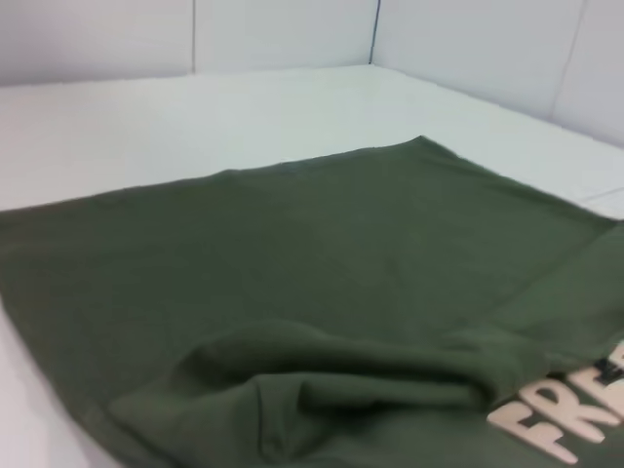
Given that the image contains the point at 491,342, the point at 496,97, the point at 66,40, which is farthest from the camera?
the point at 496,97

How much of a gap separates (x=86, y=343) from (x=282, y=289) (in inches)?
5.11

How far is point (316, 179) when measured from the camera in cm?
58.2

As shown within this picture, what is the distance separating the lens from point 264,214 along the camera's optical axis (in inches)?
19.76

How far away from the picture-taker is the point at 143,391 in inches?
11.97

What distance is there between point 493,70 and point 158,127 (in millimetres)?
539

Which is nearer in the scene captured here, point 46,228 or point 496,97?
point 46,228

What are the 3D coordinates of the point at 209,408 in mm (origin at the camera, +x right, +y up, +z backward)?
(-46, -82, -285)

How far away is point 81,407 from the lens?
0.955 feet

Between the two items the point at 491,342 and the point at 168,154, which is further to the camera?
the point at 168,154

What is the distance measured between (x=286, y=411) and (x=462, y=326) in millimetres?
152

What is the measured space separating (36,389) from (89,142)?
0.363 m

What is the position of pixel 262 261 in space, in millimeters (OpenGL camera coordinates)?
(-31, -18, -433)

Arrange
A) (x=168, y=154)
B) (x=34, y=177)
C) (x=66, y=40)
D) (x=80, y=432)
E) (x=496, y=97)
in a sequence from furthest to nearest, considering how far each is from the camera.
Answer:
(x=496, y=97) > (x=66, y=40) > (x=168, y=154) > (x=34, y=177) > (x=80, y=432)

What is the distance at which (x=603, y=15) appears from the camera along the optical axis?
0.785 m

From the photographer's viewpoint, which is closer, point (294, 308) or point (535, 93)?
point (294, 308)

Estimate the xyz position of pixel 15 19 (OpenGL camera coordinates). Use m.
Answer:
(-0.354, 0.268, -0.732)

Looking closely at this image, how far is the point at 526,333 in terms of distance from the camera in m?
0.385

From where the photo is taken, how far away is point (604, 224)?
1.802 ft

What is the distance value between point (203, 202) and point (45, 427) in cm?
26.2

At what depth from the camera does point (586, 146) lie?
78.9 cm

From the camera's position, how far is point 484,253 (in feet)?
1.578

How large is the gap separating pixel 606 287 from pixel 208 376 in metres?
0.309
